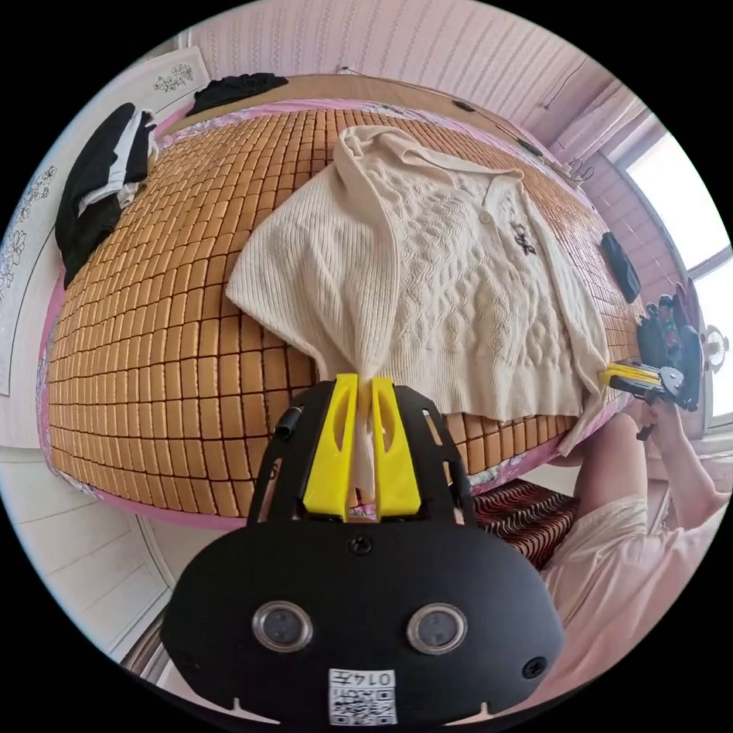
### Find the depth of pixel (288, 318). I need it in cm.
20.6 cm

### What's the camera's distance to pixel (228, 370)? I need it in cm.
20.8 cm

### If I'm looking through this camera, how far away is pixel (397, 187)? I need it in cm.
28.1 cm

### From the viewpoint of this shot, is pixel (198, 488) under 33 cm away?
yes

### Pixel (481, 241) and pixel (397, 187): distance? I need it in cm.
15.9 cm

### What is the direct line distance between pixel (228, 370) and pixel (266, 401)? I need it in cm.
5.6 cm

